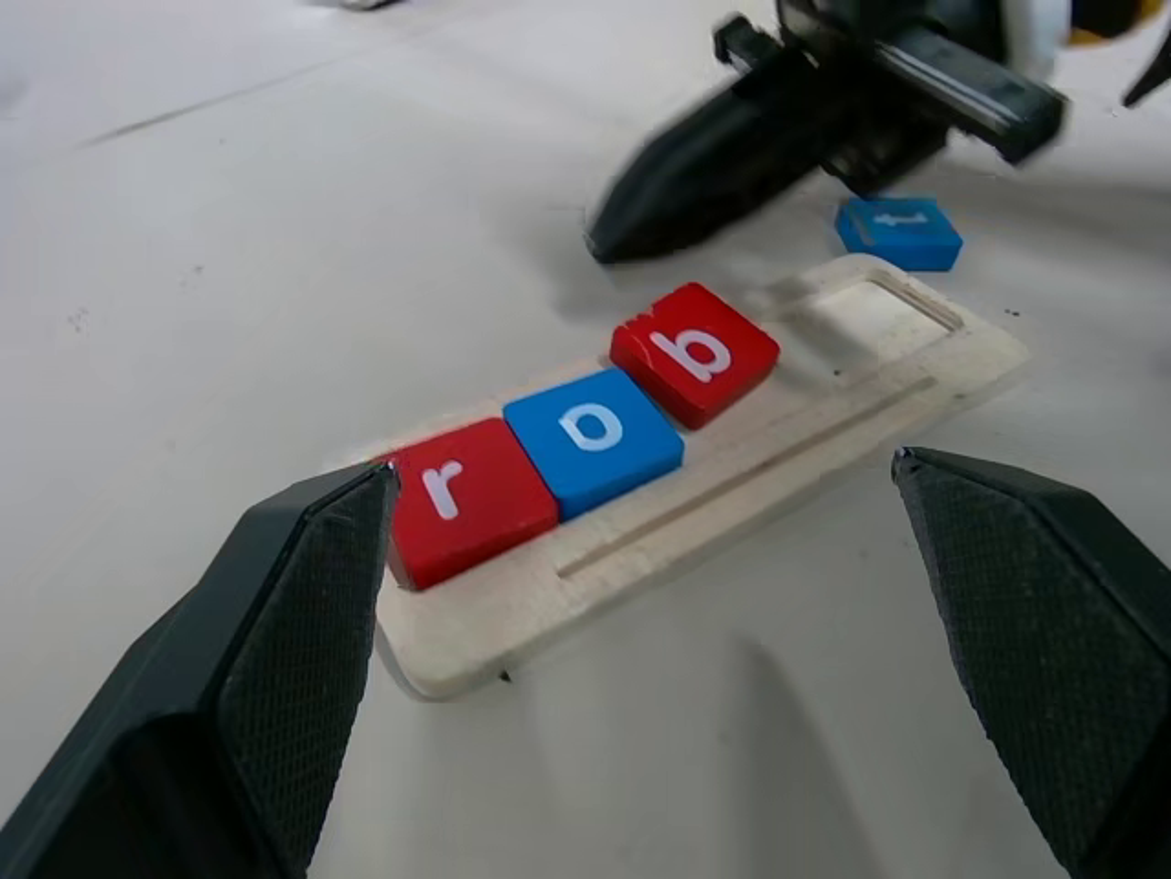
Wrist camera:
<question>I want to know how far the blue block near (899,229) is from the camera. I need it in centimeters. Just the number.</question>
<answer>21.6</answer>
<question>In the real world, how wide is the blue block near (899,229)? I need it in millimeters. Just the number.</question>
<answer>35</answer>
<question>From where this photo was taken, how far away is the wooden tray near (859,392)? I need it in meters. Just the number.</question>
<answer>0.174</answer>
